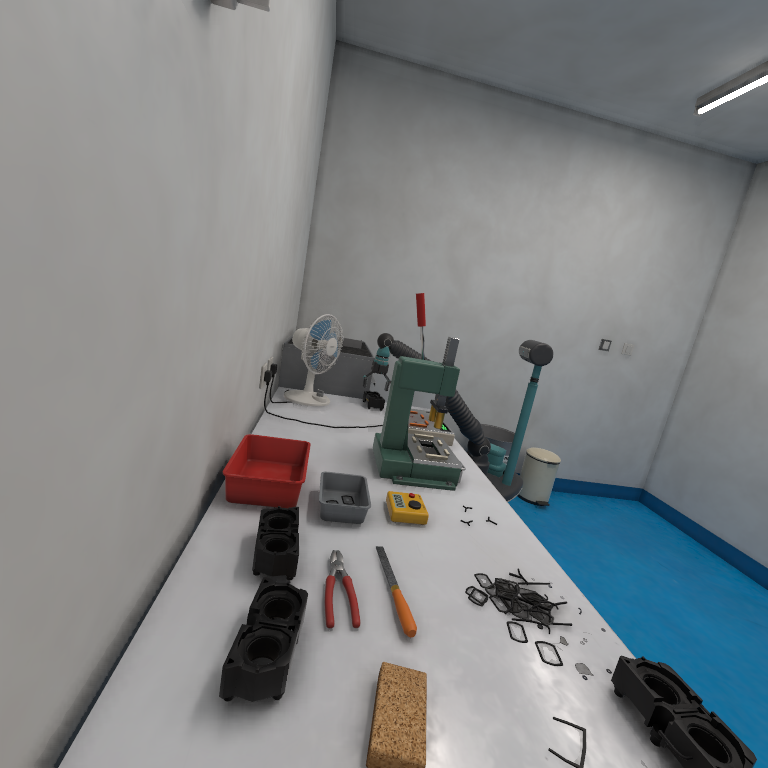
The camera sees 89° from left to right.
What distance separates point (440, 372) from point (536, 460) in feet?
6.686

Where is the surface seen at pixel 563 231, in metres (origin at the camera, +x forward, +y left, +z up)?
(2.739, -1.265, 1.075)

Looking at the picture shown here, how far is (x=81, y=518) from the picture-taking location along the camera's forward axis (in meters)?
0.392

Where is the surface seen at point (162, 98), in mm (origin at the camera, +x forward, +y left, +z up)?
(423, 241, 311)

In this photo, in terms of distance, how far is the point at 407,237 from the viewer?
8.587ft

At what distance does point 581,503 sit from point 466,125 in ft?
9.419

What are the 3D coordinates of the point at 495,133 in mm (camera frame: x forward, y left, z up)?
(2537, -728, 1635)

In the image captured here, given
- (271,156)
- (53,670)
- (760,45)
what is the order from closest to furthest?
(53,670) → (271,156) → (760,45)

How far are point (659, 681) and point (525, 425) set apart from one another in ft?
5.071

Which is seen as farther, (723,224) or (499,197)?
(723,224)

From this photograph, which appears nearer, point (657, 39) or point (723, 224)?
point (657, 39)

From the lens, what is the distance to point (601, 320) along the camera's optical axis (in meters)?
2.929

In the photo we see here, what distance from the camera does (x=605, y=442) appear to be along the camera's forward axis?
3179 mm

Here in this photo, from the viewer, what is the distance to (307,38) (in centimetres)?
130.2

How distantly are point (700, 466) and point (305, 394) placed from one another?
9.756 feet

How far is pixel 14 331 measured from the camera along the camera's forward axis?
272 millimetres

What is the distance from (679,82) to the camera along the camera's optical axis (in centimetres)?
212.1

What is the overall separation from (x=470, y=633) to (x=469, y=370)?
236.1cm

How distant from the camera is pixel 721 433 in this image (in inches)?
108.64

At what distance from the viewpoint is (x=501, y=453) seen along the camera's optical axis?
2.230 metres

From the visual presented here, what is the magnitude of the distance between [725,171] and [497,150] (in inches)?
67.48

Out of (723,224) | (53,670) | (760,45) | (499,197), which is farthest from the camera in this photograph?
(723,224)

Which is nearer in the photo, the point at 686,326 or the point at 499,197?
the point at 499,197
